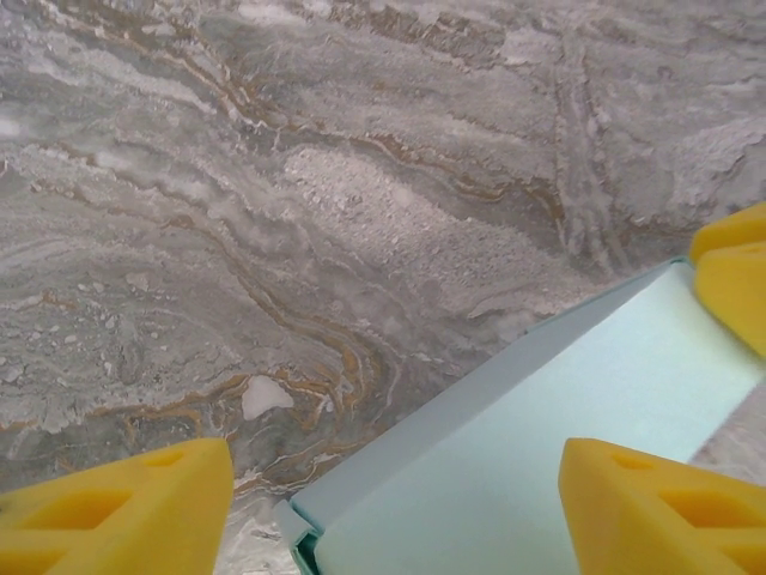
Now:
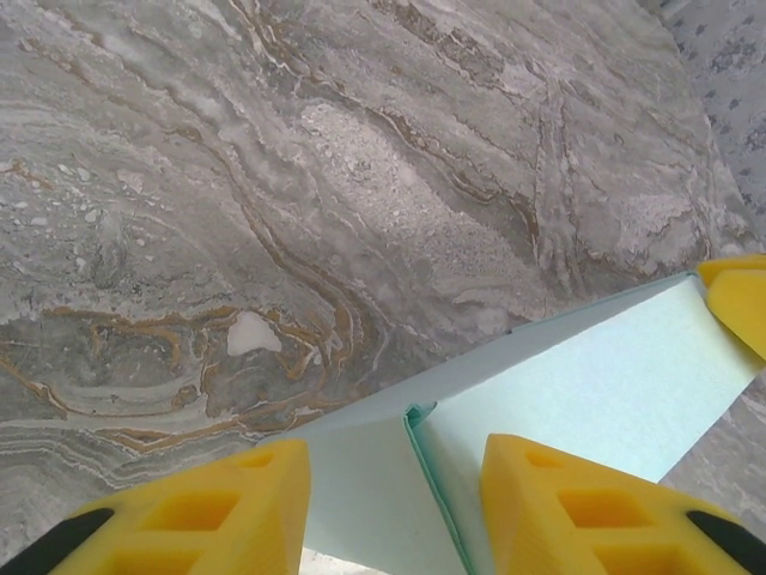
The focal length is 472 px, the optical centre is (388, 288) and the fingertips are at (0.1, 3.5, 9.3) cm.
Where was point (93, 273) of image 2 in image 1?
[120, 373]
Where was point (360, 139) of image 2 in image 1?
[348, 174]
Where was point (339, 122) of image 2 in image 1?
[323, 163]
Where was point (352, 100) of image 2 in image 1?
[334, 135]
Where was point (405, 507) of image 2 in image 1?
out of view
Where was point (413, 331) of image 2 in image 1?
[426, 357]
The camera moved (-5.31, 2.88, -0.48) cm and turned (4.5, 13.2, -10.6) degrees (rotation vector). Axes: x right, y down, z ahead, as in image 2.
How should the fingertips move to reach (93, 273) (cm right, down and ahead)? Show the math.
In image 1: (120, 373)
Lens distortion: small
Without the rotation = (120, 373) rotated by (-4.5, -13.2, 10.6) degrees = (-73, 359)
Disparity in x = -73 - 93 = -166 px
Pixels from centre = -73 - 388 = -461 px
Depth = (focal length * move right - pixels from centre * move ahead) / disparity = (472 * (-5.31) - (-461) * (-0.48)) / (-166) = (-2506.32 - 221.28) / (-166) = -2727.6 / (-166) = 16.4 cm
Right of the camera ≈ -10.4 cm
Down from the camera ≈ -0.5 cm
From the fingertips = (right, down, depth) - fingertips = (-10.4, -0.5, 16.4) - (0.1, 3.5, 9.3) = (-10.5, -4.0, 7.1) cm
Between the fingers? no
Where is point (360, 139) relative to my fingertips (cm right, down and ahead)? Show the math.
In image 1: (348, 174)
Lens distortion: small
Without the rotation = (348, 174) rotated by (-4.5, -13.2, 10.6) degrees = (256, 193)
Disparity in x = 256 - 360 = -104 px
Pixels from centre = 256 - 388 = -132 px
Depth = (focal length * move right - pixels from centre * move ahead) / disparity = (472 * (-5.31) - (-132) * (-0.48)) / (-104) = (-2506.32 - 63.36) / (-104) = -2569.68 / (-104) = 24.7 cm
Right of the camera = (x - centre x) * depth / focal length = (360 - 388) * 24.7 / 472 = -1.5 cm
Down from the camera = (y - centre y) * depth / focal length = (139 - 288) * 24.7 / 472 = -7.8 cm
From the fingertips = (right, down, depth) - fingertips = (-1.5, -7.8, 24.7) - (0.1, 3.5, 9.3) = (-1.6, -11.3, 15.4) cm
Between the fingers? no
